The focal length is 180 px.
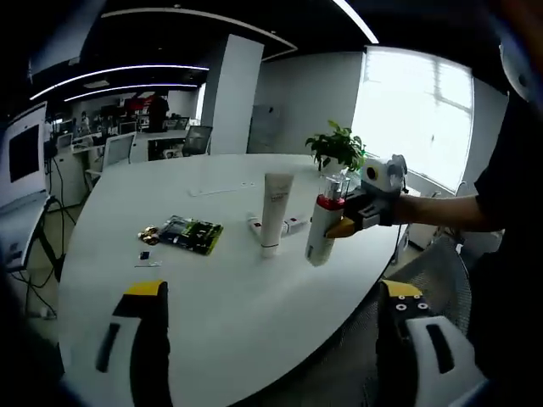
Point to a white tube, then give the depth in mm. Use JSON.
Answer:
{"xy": [273, 213], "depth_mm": 330}

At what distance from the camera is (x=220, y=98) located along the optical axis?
2.469 m

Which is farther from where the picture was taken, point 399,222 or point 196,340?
point 399,222

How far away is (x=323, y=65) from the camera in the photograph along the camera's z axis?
2.379m

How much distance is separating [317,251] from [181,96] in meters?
6.542

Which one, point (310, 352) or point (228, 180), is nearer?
point (310, 352)

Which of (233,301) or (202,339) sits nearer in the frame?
(202,339)

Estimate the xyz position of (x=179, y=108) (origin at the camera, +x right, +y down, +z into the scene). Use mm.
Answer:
(-3188, -3182, 4729)

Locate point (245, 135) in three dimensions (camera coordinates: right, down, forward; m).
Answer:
(-0.539, -1.247, 3.076)

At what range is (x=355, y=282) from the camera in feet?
1.102

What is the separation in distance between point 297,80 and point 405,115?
2144 millimetres

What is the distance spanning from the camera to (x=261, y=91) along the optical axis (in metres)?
3.621

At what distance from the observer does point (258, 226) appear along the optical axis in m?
0.434

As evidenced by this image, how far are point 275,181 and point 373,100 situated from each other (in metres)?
2.645

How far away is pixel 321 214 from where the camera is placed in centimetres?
27.2

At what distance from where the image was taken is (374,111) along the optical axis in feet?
6.677

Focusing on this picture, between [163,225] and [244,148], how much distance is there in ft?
9.877

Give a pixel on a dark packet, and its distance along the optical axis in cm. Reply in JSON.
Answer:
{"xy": [192, 232], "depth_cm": 40.1}

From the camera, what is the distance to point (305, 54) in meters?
2.580

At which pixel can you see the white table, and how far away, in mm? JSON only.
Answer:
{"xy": [229, 314], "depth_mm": 240}
